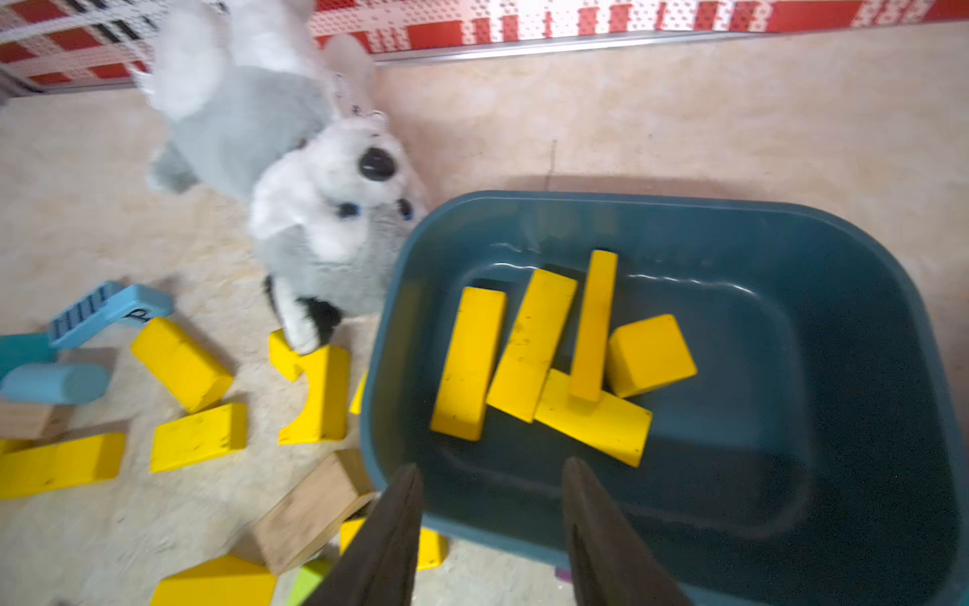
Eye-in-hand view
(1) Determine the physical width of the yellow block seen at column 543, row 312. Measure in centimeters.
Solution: Just about 2.9 centimeters.
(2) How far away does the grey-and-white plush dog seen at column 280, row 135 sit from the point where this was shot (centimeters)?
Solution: Depth: 20.8 centimeters.
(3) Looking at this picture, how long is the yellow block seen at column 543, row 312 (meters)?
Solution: About 0.089 meters, I think.
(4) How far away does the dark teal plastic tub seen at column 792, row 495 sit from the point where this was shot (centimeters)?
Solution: About 17.7 centimeters from the camera.
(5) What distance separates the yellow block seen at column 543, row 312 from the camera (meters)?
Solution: About 0.220 meters from the camera.
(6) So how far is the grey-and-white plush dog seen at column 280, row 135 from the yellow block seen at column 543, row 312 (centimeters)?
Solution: Close to 19.3 centimeters.
